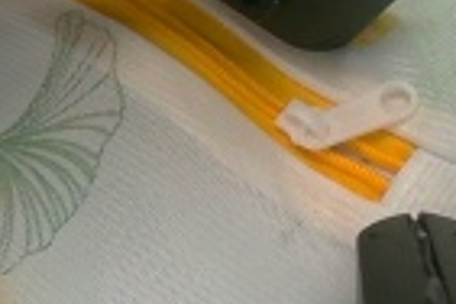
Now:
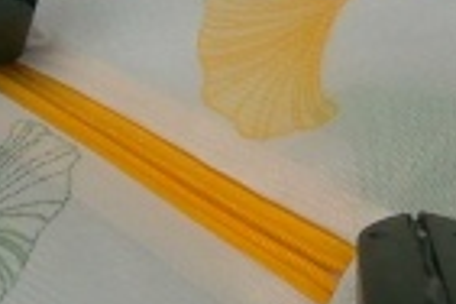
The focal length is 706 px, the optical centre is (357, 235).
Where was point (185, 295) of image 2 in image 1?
[244, 195]
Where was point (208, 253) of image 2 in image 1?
[266, 156]
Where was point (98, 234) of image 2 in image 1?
[158, 140]
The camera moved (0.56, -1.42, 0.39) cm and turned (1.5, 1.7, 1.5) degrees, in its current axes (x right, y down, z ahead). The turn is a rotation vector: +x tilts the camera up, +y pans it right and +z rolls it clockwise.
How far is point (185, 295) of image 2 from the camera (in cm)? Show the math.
Same point in image 1: (244, 195)
Lens distortion: small
Corrected for the turn = (244, 195) rotated by (-1.5, -1.7, -1.5) degrees = (222, 217)
Disparity in y = 217 - 295 = -78 px
Pixels from centre = 217 - 235 = -18 px
Depth = (focal length × move down - pixels from centre × move ahead) / disparity = (706 × (-1.42) - (-18) × 0.39) / (-78) = (-1002.52 - (-7.02)) / (-78) = -995.5 / (-78) = 12.8 cm
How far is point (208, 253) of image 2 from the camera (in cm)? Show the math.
Same point in image 1: (266, 156)
Lens distortion: small
Corrected for the turn = (266, 156) rotated by (-1.5, -1.7, -1.5) degrees = (243, 177)
Disparity in y = 177 - 253 = -76 px
Pixels from centre = 177 - 235 = -58 px
Depth = (focal length × move down - pixels from centre × move ahead) / disparity = (706 × (-1.42) - (-58) × 0.39) / (-76) = (-1002.52 - (-22.62)) / (-76) = -979.9 / (-76) = 12.9 cm
